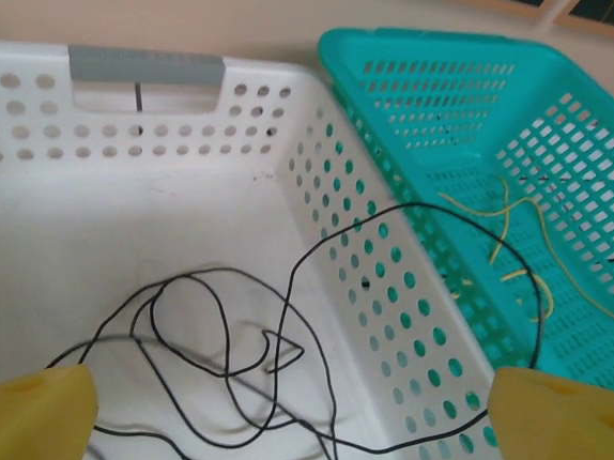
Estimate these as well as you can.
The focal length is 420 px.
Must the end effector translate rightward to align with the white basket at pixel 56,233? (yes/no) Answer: no
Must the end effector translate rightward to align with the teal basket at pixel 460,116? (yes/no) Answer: yes
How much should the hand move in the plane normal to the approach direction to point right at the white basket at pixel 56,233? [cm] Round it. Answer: 13 centimetres left / 3 centimetres down
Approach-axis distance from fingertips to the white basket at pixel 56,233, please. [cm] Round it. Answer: roughly 14 centimetres
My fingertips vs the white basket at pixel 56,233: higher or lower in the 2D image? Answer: lower
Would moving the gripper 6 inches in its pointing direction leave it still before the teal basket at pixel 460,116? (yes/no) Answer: yes
